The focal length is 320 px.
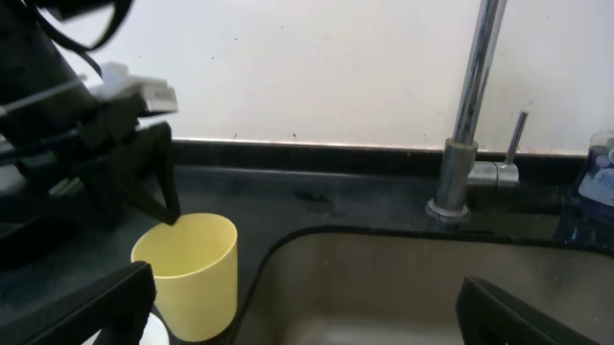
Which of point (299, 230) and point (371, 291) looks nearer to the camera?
point (299, 230)

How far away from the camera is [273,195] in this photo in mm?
461

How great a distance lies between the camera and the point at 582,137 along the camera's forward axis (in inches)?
18.15

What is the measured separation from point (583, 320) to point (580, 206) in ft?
0.468

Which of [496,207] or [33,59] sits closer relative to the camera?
[33,59]

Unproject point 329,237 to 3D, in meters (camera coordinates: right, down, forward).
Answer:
(0.029, 0.075, 0.385)

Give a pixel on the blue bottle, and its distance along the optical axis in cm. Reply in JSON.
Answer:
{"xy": [601, 195], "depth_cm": 39.5}

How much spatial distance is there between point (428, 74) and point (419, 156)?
12.0 centimetres

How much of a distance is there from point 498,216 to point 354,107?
246mm

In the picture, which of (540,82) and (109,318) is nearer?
(109,318)

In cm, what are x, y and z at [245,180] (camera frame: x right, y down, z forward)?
(-9.6, 0.8, 50.1)

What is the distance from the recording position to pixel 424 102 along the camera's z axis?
0.459 m

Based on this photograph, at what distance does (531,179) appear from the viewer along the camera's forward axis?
480mm

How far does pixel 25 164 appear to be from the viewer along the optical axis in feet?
0.623

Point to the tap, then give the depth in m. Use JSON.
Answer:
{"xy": [468, 125], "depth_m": 0.361}

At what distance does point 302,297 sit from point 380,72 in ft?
1.077

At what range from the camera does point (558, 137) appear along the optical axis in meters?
0.465

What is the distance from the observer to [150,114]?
0.274m

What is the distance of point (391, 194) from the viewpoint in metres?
0.456
